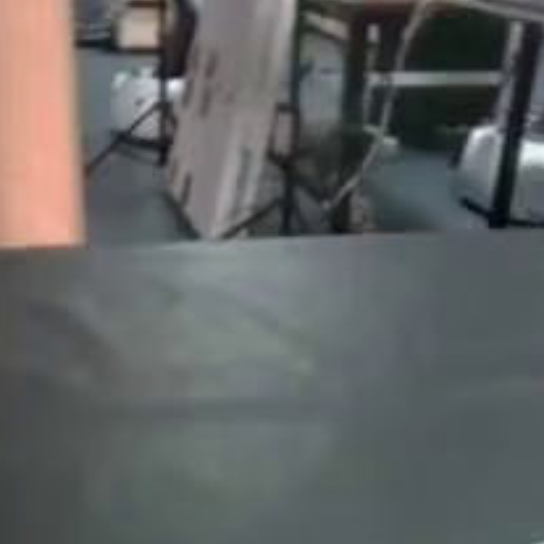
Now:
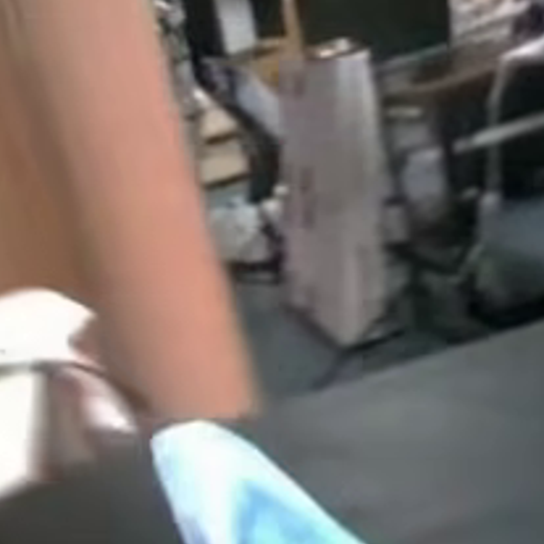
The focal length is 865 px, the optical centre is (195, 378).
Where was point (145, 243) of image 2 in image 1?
[7, 71]
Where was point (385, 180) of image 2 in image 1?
[284, 85]
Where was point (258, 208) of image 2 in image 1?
[161, 85]
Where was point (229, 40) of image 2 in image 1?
out of view
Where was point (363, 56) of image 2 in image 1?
out of view
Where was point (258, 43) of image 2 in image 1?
out of view
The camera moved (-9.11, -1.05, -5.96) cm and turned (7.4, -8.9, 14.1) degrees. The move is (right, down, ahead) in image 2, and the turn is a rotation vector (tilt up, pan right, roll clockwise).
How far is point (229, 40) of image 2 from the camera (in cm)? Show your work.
Same point in image 1: out of view, so can't triangulate
Depth ≈ 287.7 cm
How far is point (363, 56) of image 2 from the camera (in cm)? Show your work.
Same point in image 1: out of view, so can't triangulate
Depth ≈ 220.8 cm
